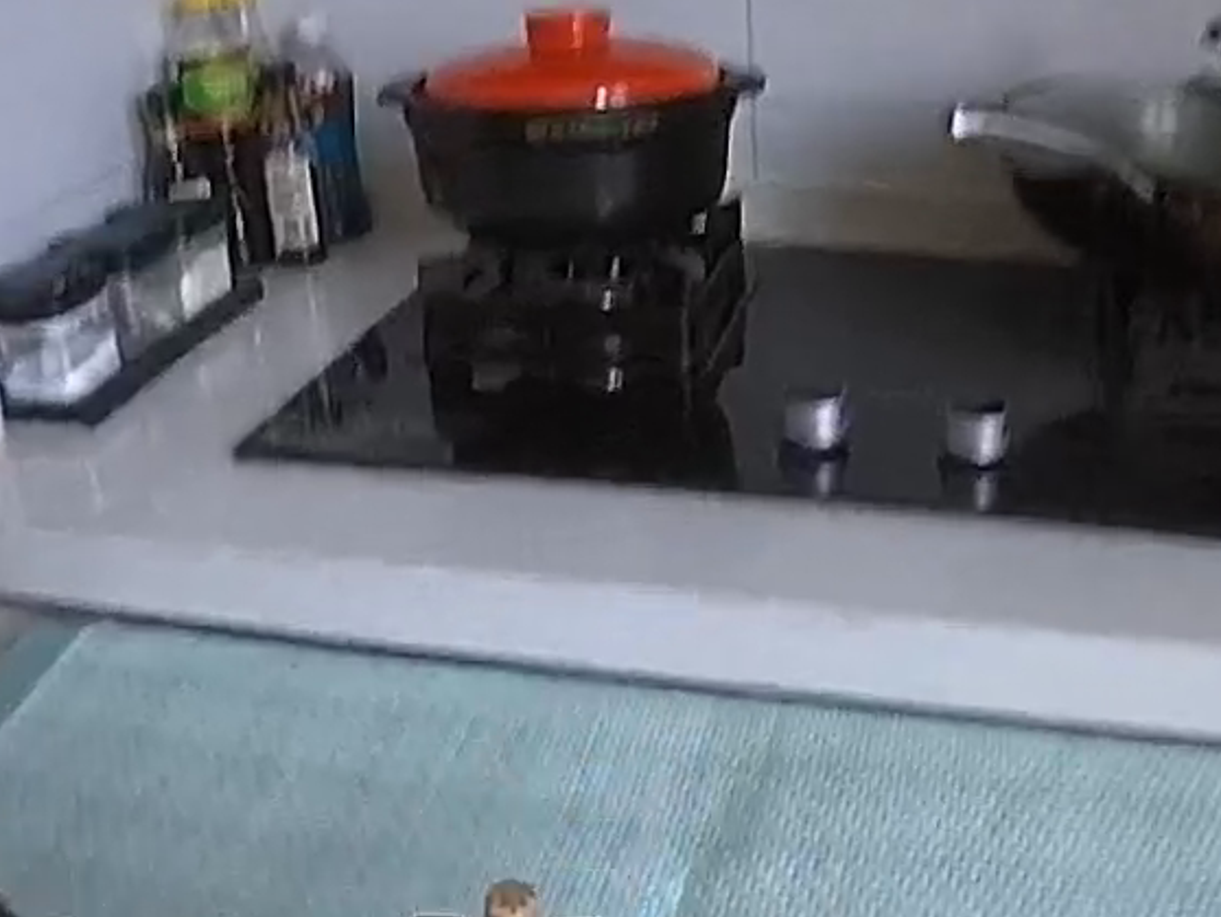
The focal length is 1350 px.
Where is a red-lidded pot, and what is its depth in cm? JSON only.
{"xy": [578, 128], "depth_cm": 76.6}
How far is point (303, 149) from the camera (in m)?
1.080
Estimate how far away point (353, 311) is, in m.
0.999
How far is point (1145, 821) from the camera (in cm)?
52.9
